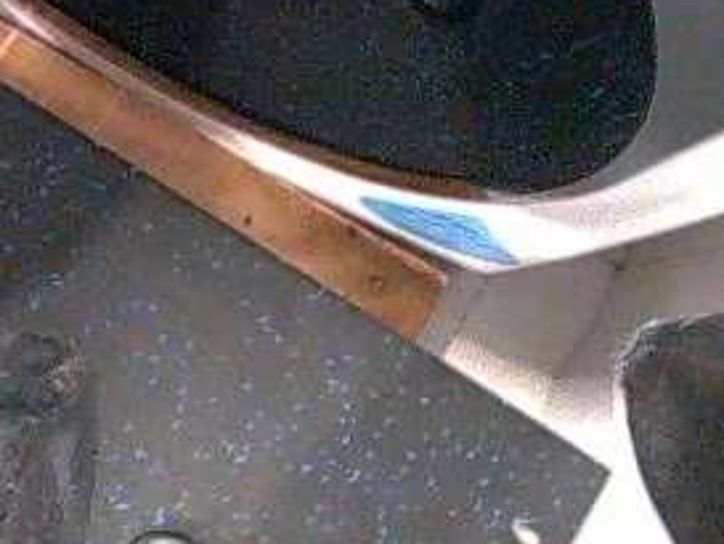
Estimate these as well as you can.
(1) Say the depth of point x=420, y=494. (in centimeters) Don't use digits.
Solution: Sixty-six centimetres.
(2) In this picture, how far from the camera is point x=179, y=420? (in centimeters) Don't use digits.
Solution: Sixty-four centimetres.
(3) Is point x=380, y=317 less than 100 centimetres away from where the picture was taken? Answer yes or no.
Solution: Yes.
(4) camera to point x=298, y=378 distance pls
(in centimeters) Don't use digits.
Solution: Sixty-six centimetres.
(5) For this image, determine the depth of point x=316, y=402. (in centimeters) Don't use digits.
Solution: Sixty-six centimetres.
(6) Camera-to-point x=502, y=526 range? (in centimeters) Don't use digits.
Solution: Sixty-seven centimetres.
(7) Camera distance of point x=131, y=402? (in centimeters) Don't use digits.
Solution: Sixty-four centimetres.
(8) Measure point x=380, y=317 to point x=298, y=378, straight line. (in centimeters) Don't use digits.
Solution: Ten centimetres.
